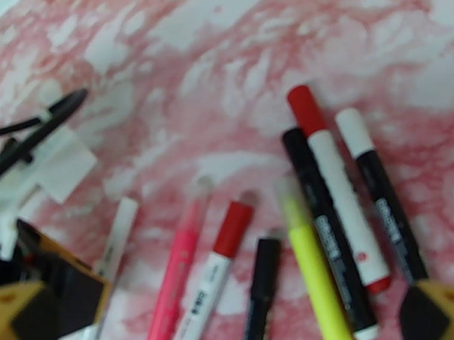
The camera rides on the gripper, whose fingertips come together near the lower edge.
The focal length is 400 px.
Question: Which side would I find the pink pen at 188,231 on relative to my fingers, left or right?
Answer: left

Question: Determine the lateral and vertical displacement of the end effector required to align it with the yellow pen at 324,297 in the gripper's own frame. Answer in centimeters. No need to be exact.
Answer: 5 centimeters right / 10 centimeters down

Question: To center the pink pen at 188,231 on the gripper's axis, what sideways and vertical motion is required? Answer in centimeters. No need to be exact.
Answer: 3 centimeters left / 11 centimeters down

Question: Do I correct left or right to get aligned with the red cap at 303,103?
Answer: right

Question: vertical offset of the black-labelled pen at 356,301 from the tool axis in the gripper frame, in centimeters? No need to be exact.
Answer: 10 centimeters down

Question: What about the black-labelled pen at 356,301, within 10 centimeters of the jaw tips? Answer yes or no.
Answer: no

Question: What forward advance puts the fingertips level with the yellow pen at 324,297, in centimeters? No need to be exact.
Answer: about 8 centimeters

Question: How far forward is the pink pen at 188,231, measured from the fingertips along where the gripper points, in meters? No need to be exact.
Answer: about 0.15 meters

